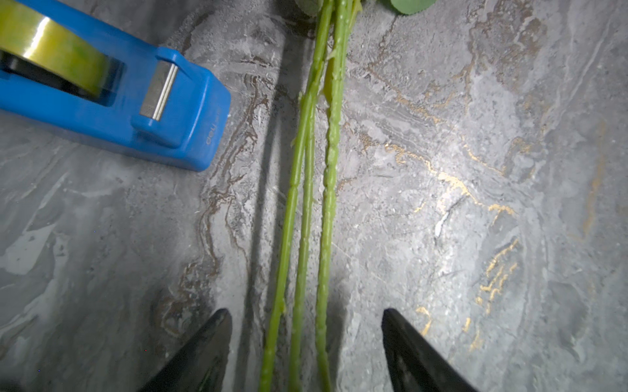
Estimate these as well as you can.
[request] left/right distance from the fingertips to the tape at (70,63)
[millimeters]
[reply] left 98 mm
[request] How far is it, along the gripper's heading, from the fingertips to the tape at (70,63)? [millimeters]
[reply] 39 mm
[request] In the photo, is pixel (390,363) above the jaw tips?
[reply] no
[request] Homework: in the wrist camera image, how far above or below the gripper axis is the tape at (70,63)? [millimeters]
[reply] up 89 mm
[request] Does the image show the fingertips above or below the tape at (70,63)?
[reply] below
